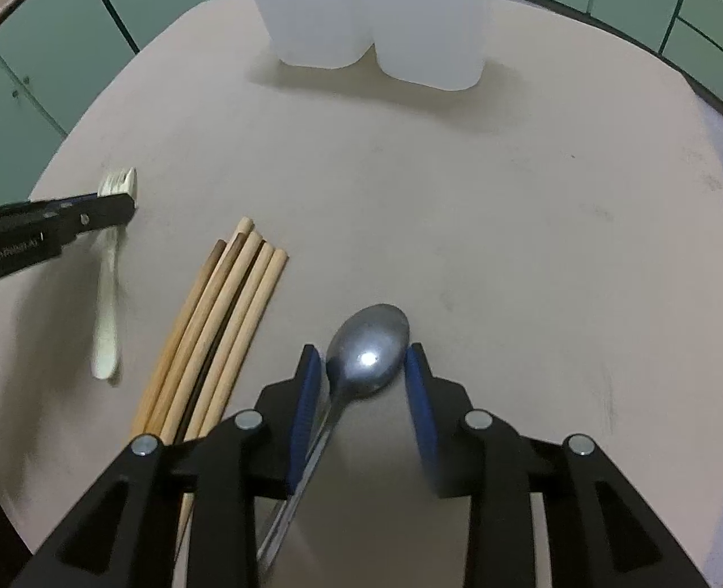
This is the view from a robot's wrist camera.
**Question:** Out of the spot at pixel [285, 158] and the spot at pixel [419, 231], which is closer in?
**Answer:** Should be the spot at pixel [419, 231].

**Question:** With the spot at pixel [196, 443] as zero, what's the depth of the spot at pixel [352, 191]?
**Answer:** About 6.1 cm.

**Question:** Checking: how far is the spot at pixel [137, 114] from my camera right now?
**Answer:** 18.8 cm.

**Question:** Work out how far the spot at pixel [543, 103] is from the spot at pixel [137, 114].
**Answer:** I'd say 26.4 cm.

